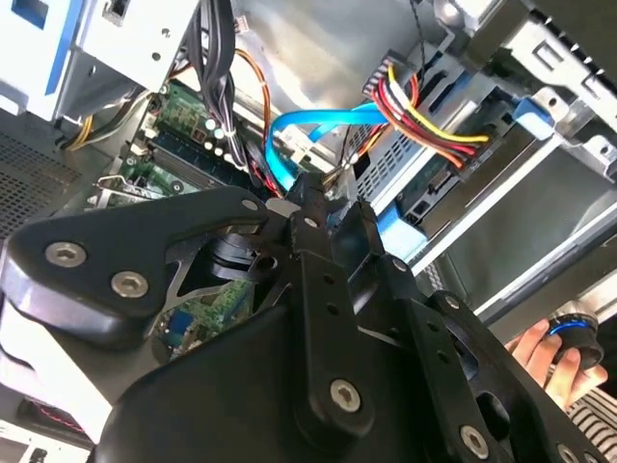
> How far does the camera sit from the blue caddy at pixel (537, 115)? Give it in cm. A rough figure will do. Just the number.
16
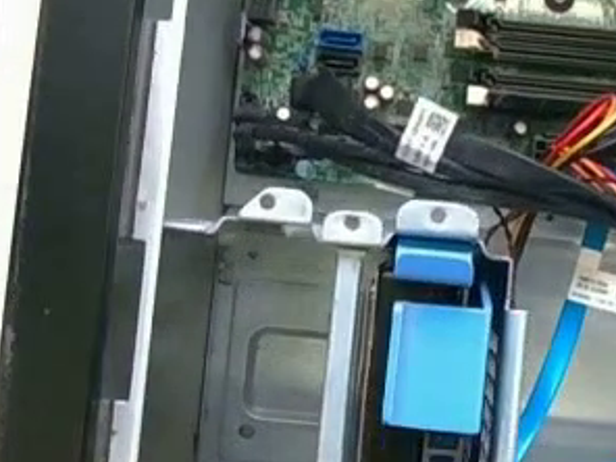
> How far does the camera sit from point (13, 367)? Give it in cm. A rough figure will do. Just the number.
17
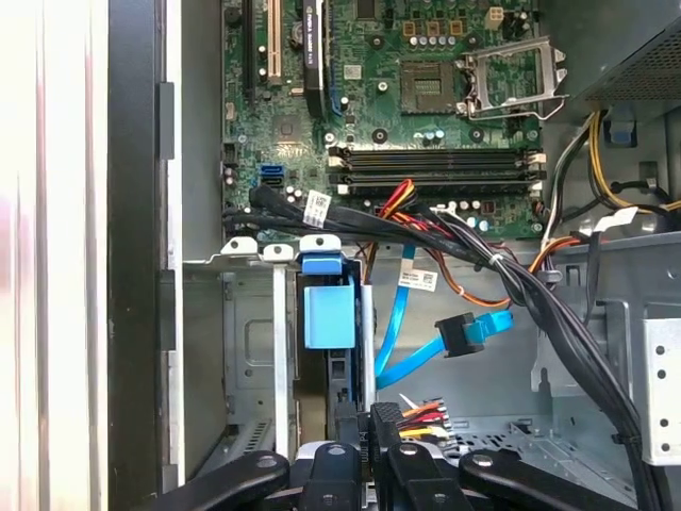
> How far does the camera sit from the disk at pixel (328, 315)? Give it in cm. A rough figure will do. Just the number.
18
